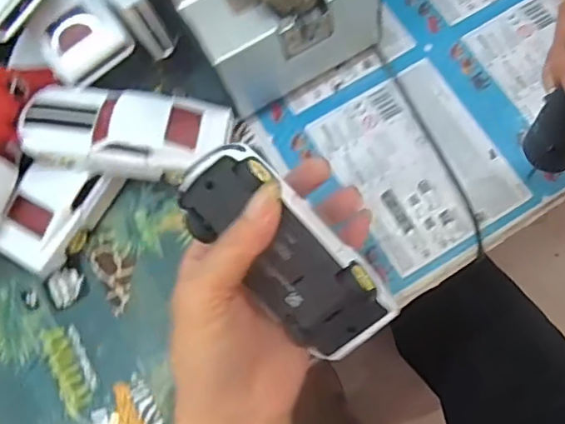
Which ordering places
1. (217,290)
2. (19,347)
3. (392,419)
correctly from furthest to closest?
(392,419) → (19,347) → (217,290)

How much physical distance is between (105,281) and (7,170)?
9.6 cm

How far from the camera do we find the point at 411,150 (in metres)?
0.40

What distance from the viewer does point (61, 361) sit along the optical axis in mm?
399

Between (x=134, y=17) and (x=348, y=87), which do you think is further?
(x=348, y=87)

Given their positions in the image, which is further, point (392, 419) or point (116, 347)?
point (392, 419)

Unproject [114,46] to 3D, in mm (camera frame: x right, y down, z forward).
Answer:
(-114, -115, 404)

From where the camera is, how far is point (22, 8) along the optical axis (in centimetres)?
38.0

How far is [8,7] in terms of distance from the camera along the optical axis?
375mm

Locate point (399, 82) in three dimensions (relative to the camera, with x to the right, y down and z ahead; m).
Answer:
(0.090, -0.098, 0.422)

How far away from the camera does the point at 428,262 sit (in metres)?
0.38

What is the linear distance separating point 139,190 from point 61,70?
0.312 ft

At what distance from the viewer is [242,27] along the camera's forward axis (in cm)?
36.1

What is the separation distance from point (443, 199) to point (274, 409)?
183 mm

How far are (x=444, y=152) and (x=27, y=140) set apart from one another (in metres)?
0.28

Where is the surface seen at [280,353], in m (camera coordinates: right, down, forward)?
(0.000, 0.075, 0.310)

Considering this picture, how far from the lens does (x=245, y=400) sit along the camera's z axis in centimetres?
29.2

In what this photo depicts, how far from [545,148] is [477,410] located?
1.062ft

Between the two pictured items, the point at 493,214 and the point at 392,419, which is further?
the point at 392,419

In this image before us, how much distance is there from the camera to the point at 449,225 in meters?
0.39

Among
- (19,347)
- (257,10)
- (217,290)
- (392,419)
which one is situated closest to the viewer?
(217,290)

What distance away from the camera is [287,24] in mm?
362

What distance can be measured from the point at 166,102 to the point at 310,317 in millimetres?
180
